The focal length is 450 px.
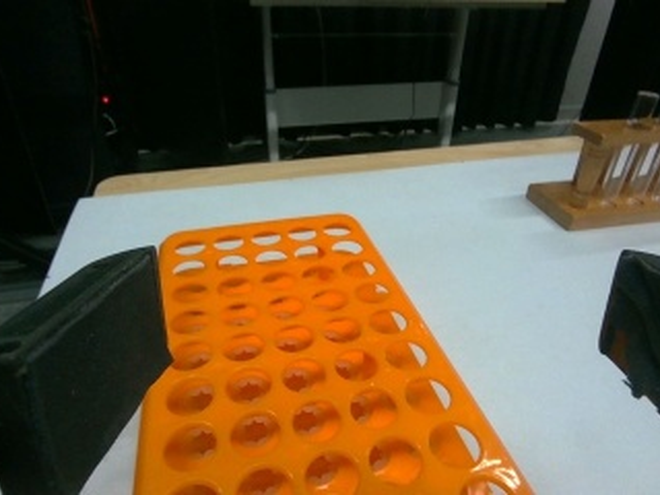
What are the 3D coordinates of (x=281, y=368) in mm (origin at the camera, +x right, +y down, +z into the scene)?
(-20, 51, 188)

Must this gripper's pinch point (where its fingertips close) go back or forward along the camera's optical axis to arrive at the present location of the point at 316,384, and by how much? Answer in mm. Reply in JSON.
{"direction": "forward", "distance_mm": 72}

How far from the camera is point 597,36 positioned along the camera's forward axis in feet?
8.031

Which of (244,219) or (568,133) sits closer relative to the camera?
(244,219)

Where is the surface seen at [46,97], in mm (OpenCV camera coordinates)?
(-766, -404, 1220)

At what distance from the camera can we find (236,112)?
2.132 m

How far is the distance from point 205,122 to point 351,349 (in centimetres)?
168.1

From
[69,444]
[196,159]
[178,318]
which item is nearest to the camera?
[69,444]

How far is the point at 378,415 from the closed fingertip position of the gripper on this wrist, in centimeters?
8.3

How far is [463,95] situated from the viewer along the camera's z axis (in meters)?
2.393

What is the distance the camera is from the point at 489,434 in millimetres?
161

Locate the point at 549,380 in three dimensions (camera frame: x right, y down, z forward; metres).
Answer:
(0.122, 0.074, 0.244)

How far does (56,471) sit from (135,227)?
34.5cm

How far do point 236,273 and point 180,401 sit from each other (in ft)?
0.275

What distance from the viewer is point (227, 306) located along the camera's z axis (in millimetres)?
223

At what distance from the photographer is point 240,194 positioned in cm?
43.5

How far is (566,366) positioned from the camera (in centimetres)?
25.3

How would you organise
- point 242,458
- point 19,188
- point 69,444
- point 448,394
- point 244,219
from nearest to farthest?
1. point 69,444
2. point 242,458
3. point 448,394
4. point 244,219
5. point 19,188

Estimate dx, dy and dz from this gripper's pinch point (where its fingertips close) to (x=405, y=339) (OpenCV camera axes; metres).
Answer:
(0.022, 0.034, 0.089)

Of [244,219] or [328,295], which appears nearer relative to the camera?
[328,295]

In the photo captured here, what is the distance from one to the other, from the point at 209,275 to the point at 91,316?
17.9 centimetres

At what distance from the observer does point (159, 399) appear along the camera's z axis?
17.4 centimetres

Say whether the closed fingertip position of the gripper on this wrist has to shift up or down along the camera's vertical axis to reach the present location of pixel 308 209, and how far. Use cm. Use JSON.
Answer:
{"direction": "up", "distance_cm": 4.2}

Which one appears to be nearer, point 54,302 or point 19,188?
point 54,302

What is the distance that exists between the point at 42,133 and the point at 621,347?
1484 millimetres

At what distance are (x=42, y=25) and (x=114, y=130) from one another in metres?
0.635

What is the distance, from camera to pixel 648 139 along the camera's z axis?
1.148 feet
